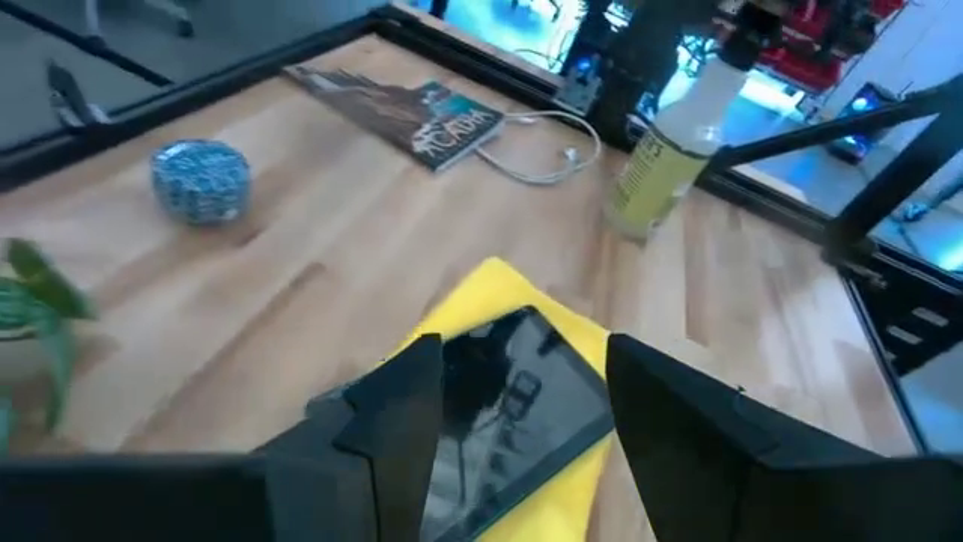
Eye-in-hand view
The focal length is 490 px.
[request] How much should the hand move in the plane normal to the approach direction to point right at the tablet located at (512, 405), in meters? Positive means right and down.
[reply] [0.007, 0.128]
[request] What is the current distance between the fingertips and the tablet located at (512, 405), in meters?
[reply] 0.210
